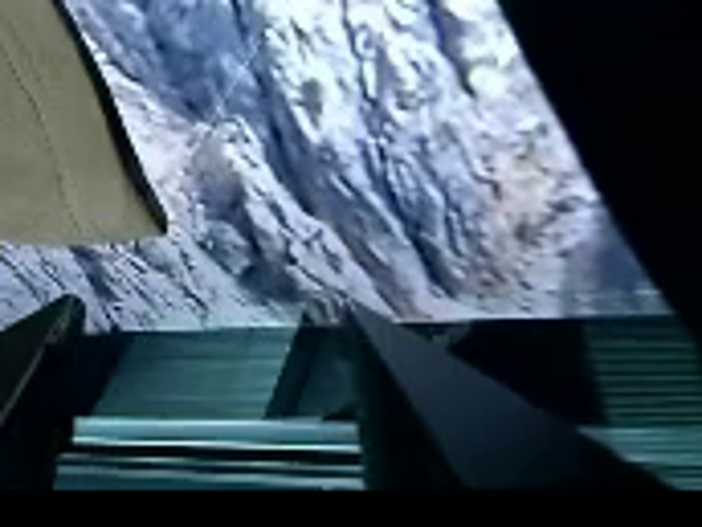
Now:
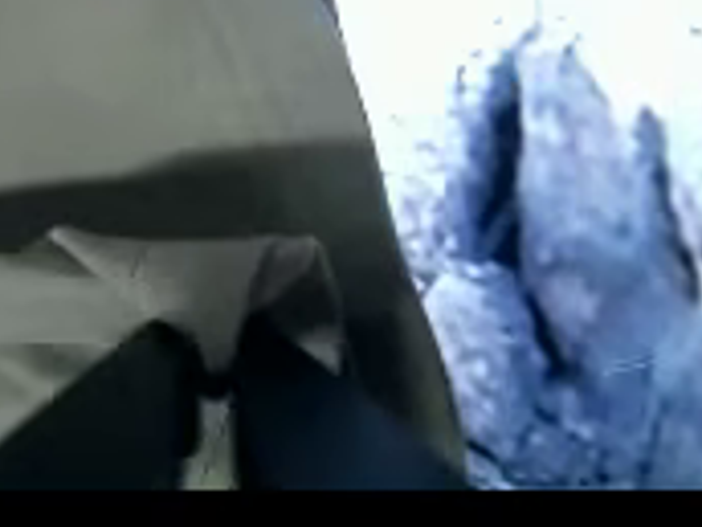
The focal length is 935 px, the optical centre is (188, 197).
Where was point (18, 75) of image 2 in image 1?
out of view
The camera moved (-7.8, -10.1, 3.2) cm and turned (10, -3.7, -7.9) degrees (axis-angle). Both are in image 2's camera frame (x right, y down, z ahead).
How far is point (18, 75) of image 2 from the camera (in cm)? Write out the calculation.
Match in image 1: out of view, so can't triangulate
Estimated depth ~ 22.9 cm
